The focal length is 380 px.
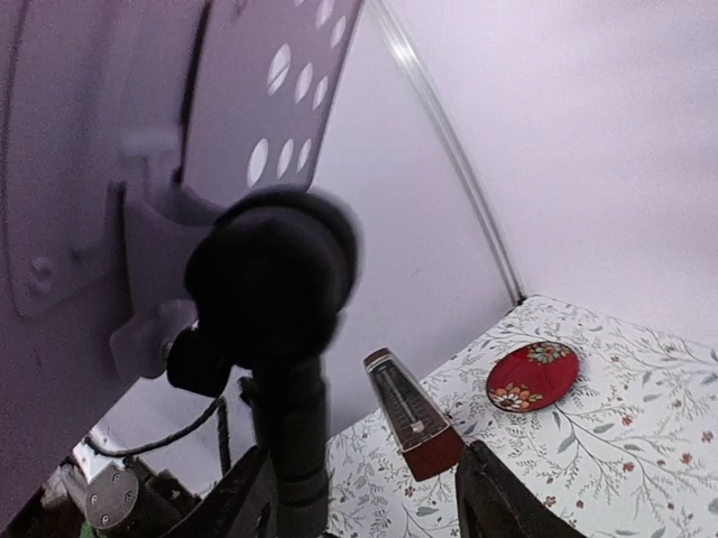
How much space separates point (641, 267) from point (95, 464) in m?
0.737

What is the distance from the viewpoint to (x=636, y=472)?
0.320 m

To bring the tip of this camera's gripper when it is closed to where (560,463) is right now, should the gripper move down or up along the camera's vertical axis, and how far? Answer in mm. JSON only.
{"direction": "down", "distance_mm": 200}

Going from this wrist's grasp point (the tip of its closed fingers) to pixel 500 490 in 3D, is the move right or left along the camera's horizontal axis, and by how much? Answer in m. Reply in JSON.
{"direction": "right", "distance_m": 0.028}

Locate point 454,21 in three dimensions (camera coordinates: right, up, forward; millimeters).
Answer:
(155, 406, 530)

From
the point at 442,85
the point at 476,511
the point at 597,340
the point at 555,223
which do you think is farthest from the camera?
the point at 442,85

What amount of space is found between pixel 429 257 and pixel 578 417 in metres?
0.432

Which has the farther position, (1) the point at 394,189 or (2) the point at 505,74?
(1) the point at 394,189

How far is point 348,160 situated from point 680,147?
54.9cm

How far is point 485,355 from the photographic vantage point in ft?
2.281

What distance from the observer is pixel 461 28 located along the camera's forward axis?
0.527m

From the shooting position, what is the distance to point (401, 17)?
634 millimetres

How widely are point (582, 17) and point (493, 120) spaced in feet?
0.908

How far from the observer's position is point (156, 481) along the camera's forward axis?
29.3 cm

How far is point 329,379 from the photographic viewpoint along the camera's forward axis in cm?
74.9

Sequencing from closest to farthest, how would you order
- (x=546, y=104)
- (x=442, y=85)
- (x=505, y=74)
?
(x=546, y=104) < (x=505, y=74) < (x=442, y=85)

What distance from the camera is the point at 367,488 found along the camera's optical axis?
0.535 m

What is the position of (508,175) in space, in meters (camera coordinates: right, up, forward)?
(0.274, 0.170, 0.658)

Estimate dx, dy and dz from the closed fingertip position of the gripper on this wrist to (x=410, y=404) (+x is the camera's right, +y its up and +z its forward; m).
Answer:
(0.065, -0.134, 0.401)

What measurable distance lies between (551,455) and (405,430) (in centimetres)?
20.5

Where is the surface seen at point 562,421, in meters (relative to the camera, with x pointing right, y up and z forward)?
(0.284, -0.218, 0.457)

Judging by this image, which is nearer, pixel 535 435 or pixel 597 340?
pixel 535 435

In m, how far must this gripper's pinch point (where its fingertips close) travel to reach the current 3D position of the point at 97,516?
0.249

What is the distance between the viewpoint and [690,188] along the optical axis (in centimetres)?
32.7

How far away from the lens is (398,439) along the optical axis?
0.496 metres

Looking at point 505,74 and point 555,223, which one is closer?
point 505,74

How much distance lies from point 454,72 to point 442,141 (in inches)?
6.28
